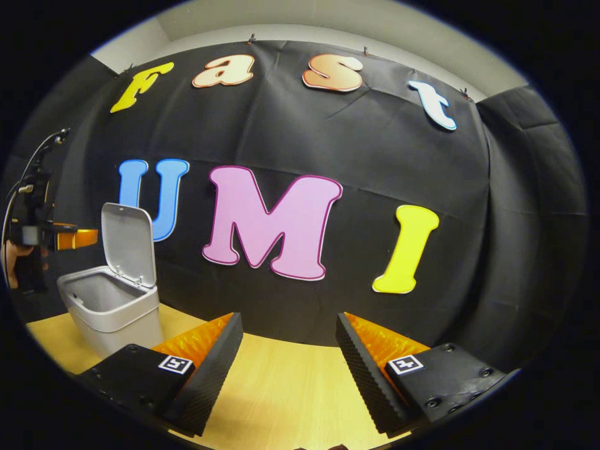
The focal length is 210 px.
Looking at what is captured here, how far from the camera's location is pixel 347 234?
1.654 feet

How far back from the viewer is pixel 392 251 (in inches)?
20.13

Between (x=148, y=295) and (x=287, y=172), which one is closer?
(x=148, y=295)

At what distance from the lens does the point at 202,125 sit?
0.472 m

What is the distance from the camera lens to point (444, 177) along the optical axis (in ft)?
1.598

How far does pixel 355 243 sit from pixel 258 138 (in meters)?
0.407

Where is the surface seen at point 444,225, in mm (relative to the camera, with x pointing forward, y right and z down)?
(503, 452, -3)

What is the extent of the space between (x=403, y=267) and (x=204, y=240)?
0.583m

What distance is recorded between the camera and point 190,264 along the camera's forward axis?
0.530 metres

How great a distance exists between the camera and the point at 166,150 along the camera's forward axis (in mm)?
476

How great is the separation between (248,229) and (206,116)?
0.416m

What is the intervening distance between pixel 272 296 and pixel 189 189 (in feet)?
1.399

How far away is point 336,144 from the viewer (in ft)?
1.573

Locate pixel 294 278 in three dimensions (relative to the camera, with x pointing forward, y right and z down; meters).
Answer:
(0.526, -0.013, 0.166)

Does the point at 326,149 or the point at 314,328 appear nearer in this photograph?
the point at 326,149

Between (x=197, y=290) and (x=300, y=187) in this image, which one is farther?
(x=197, y=290)

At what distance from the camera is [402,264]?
0.517 meters

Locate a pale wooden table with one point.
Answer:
[284, 399]
